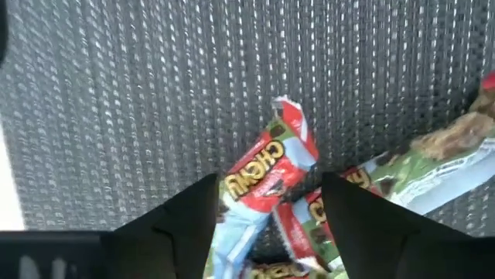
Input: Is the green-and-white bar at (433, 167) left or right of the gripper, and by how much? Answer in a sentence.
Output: Laterally, the green-and-white bar at (433, 167) lies away from the gripper tips by 2.7 in to the right.
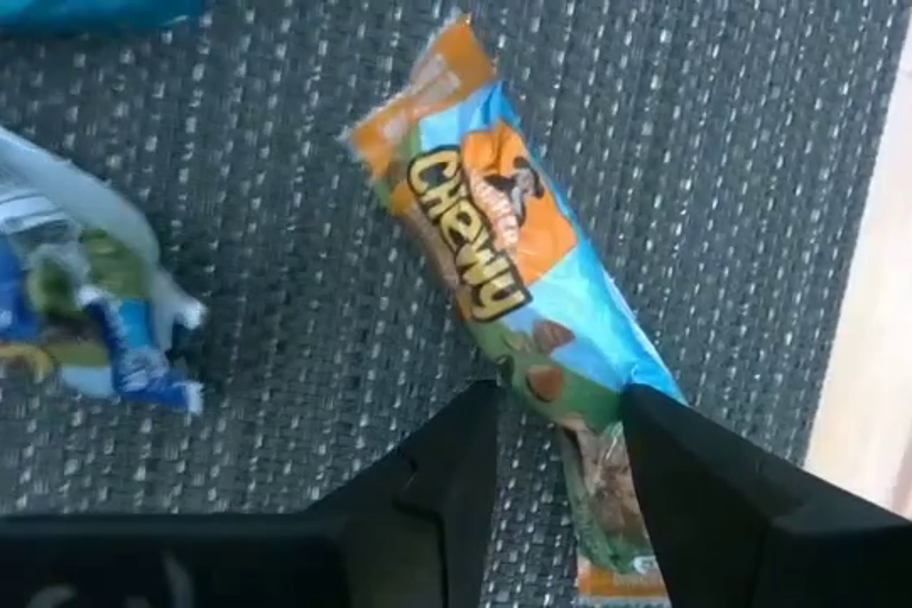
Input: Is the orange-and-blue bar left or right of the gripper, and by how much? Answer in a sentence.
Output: Laterally, the orange-and-blue bar lies away from the gripper tips by 0.5 in to the left.
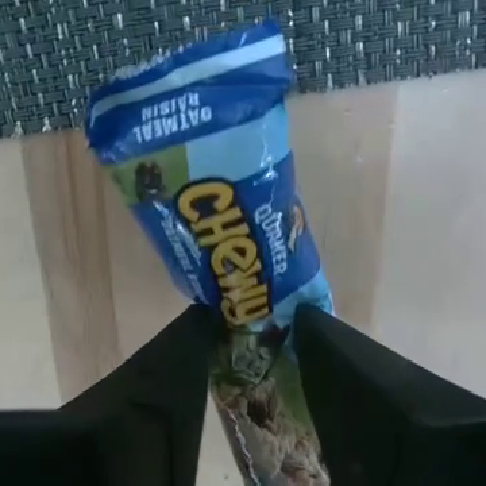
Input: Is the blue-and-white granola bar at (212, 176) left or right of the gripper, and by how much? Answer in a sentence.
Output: Laterally, the blue-and-white granola bar at (212, 176) lies away from the gripper tips by 0.4 in to the left.
